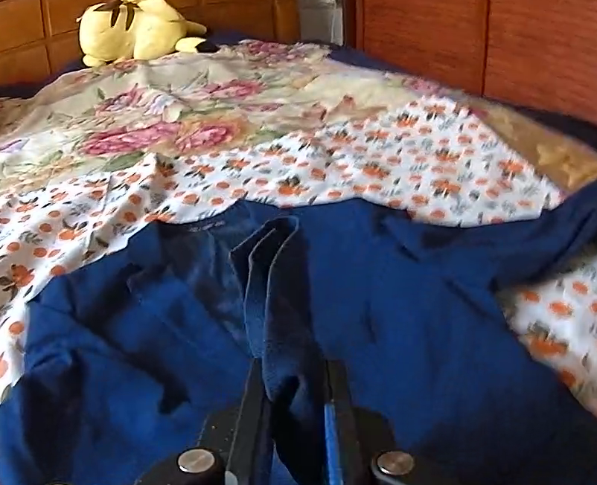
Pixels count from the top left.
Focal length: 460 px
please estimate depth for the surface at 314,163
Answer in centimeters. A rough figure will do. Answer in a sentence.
The z-distance from the camera to the surface at 314,163 is 74 centimeters.
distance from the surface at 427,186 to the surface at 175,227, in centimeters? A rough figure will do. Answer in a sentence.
The vector from the surface at 427,186 to the surface at 175,227 has a length of 37 centimeters.
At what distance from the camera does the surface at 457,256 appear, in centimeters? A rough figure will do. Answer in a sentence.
The camera is separated from the surface at 457,256 by 47 centimeters.
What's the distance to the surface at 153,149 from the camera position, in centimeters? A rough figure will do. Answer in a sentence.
From where the picture was taken, the surface at 153,149 is about 86 centimeters away.
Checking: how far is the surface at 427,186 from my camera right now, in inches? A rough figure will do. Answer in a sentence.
From the lens, the surface at 427,186 is about 26 inches away.
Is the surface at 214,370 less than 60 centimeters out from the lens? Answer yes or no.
Yes.
